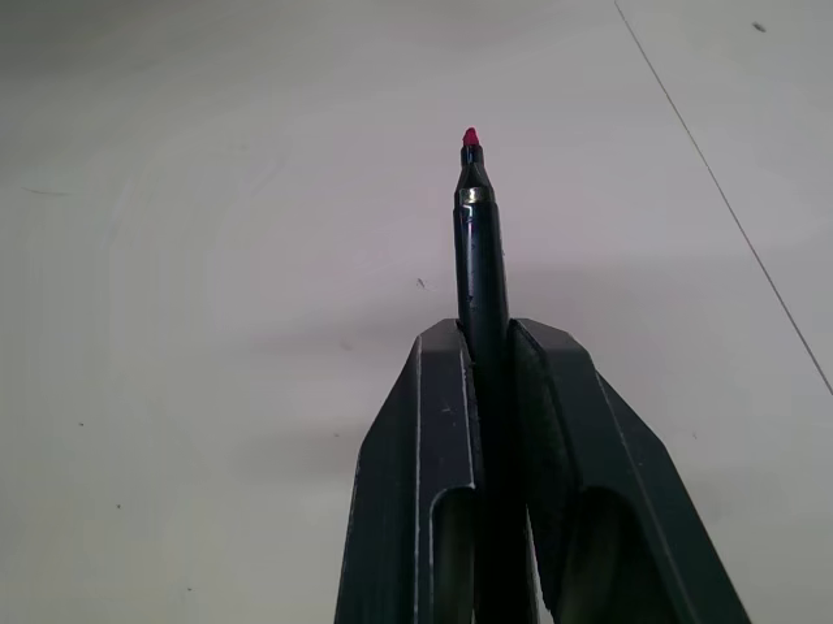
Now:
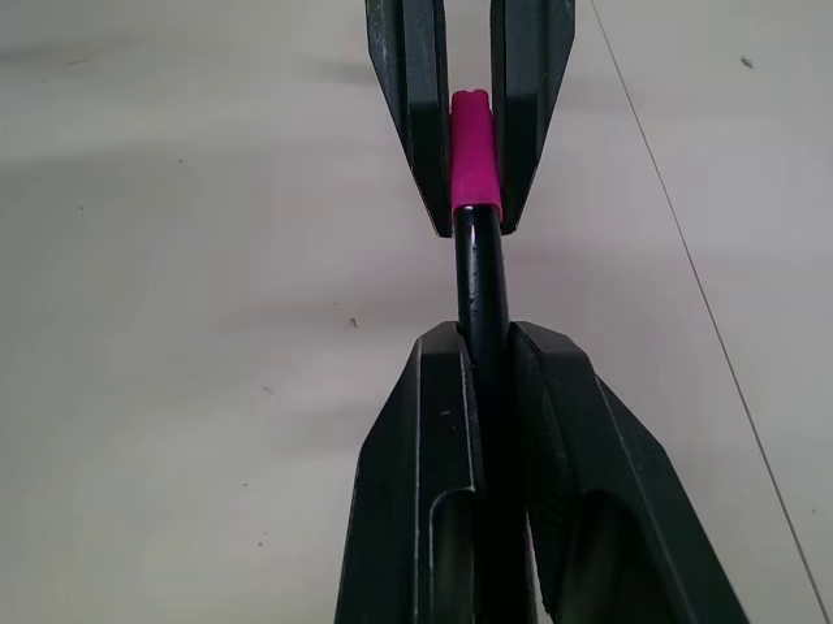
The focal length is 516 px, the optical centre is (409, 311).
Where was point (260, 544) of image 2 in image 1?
[299, 500]
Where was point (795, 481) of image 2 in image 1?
[822, 400]
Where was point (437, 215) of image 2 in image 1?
moved
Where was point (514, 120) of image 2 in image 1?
moved
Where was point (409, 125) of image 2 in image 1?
moved
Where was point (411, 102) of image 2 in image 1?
moved
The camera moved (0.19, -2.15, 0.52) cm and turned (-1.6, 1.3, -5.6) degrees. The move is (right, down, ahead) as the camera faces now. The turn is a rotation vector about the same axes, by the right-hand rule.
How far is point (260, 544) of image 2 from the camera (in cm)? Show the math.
Match in image 1: (299, 500)
Lens distortion: small
Without the rotation = (299, 500) rotated by (1.6, -1.3, 5.6) degrees = (271, 473)
Shift in y = 473 − 544 = -71 px
Pixels from centre = 473 − 311 = 162 px
Depth = (focal length × move down − pixels from centre × move ahead) / shift = (516 × (-2.15) − 162 × 0.52) / (-71) = (-1109.4 − 84.24) / (-71) = -1193.64 / (-71) = 16.8 cm
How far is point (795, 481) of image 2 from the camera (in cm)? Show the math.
Match in image 1: (822, 400)
Lens distortion: small
Without the rotation = (822, 400) rotated by (1.6, -1.3, 5.6) degrees = (791, 422)
Shift in y = 422 − 481 = -59 px
Pixels from centre = 422 − 311 = 111 px
Depth = (focal length × move down − pixels from centre × move ahead) / shift = (516 × (-2.15) − 111 × 0.52) / (-59) = (-1109.4 − 57.72) / (-59) = -1167.12 / (-59) = 19.8 cm
